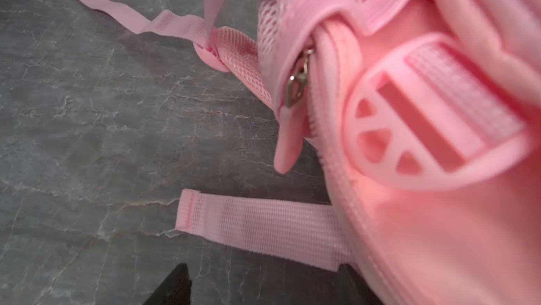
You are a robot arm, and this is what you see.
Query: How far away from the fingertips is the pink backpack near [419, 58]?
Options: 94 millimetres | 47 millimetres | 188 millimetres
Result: 94 millimetres
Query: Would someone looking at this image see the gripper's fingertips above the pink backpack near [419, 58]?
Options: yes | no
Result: no
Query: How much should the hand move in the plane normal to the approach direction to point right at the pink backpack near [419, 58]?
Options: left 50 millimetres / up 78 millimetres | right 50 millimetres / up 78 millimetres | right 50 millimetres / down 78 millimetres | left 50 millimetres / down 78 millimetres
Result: right 50 millimetres / up 78 millimetres
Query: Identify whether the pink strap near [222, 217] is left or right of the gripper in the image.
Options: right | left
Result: left
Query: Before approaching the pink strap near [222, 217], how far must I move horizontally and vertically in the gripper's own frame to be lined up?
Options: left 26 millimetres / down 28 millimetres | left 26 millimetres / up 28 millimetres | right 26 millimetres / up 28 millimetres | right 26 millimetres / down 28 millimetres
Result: left 26 millimetres / down 28 millimetres
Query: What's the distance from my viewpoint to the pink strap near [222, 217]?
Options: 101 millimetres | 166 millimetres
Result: 166 millimetres
